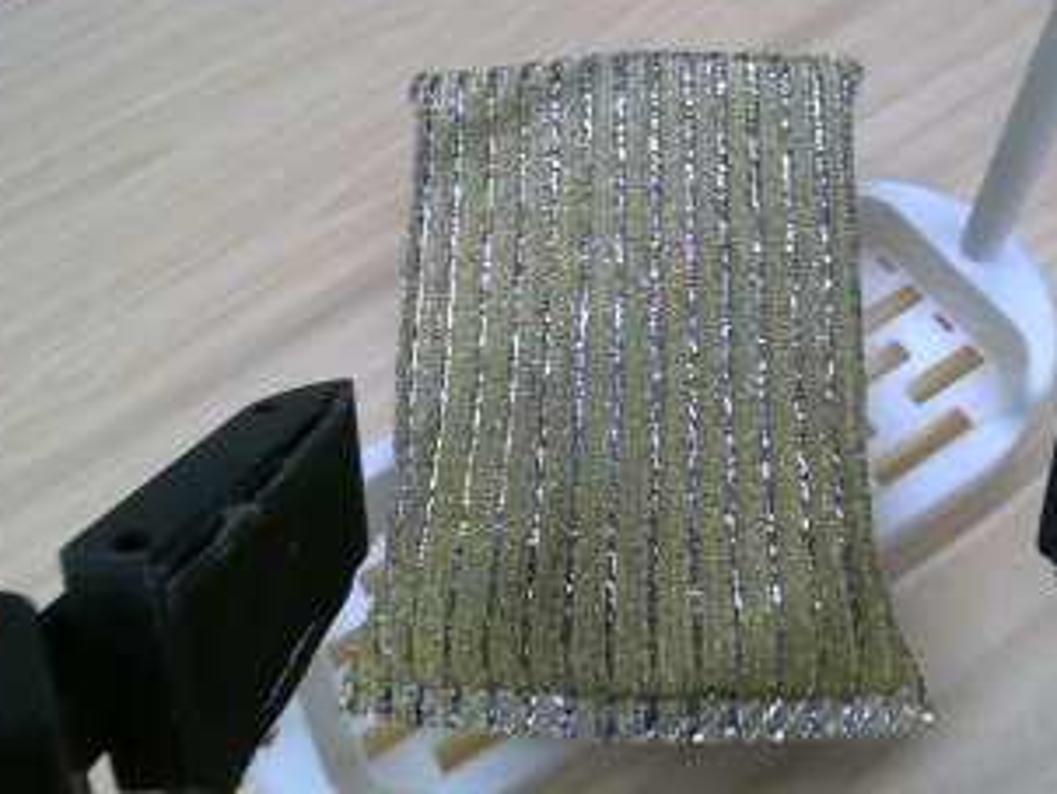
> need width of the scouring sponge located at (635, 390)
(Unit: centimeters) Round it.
I'd say 8 cm.
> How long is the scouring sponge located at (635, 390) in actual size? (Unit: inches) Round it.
Estimated 5 in.
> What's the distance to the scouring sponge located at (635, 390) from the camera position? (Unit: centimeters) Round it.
The depth is 13 cm.
